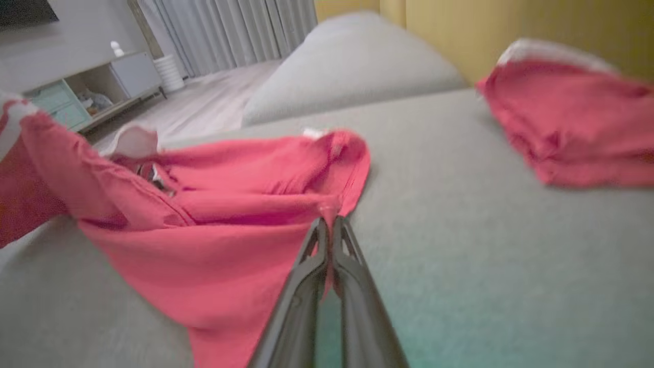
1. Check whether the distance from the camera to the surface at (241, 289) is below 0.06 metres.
No.
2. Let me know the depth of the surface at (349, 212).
0.19 metres.
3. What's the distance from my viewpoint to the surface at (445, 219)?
0.18 metres.
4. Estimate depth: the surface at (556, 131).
0.18 metres.
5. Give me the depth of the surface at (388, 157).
0.24 metres.
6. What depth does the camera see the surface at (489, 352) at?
0.12 metres.
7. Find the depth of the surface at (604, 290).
0.13 metres.
